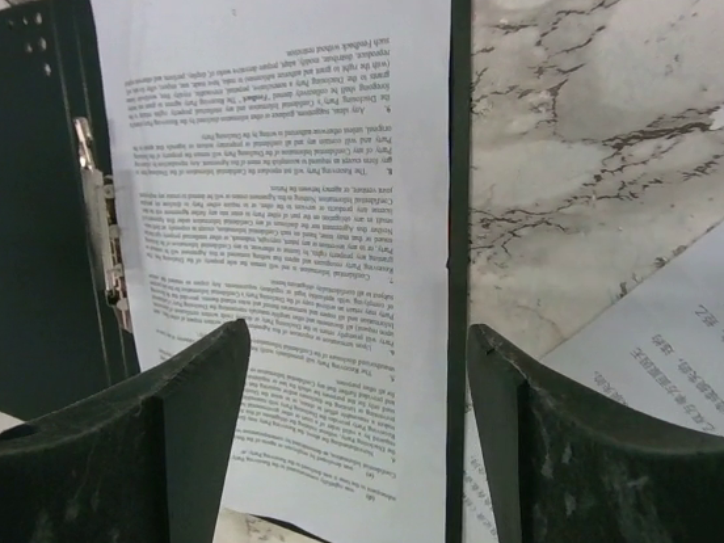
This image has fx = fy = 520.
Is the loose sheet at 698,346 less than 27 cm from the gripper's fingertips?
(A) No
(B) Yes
B
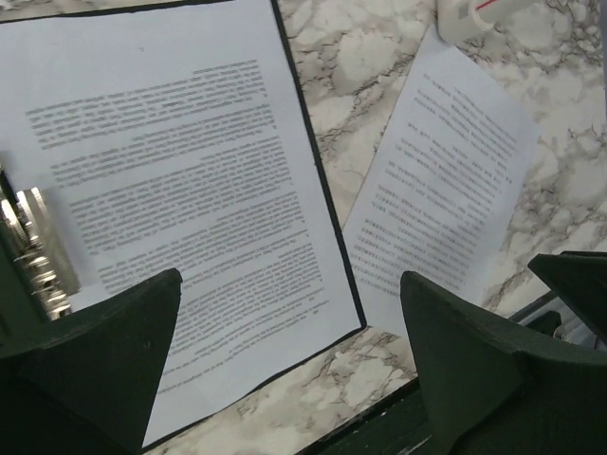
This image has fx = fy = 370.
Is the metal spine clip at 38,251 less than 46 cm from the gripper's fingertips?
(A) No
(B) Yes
B
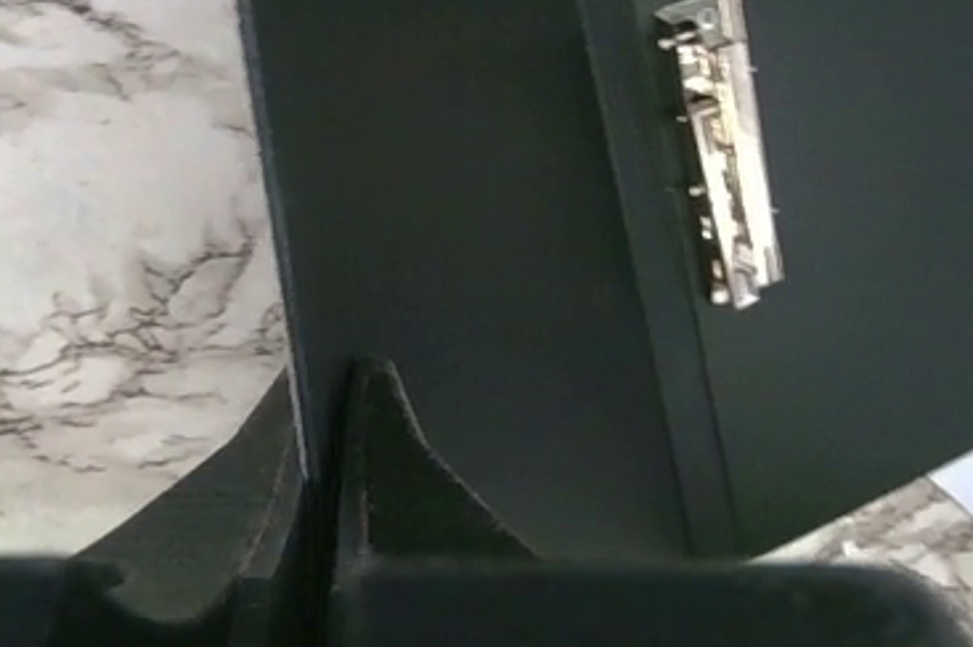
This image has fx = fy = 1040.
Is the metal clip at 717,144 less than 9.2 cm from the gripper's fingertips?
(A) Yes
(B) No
B
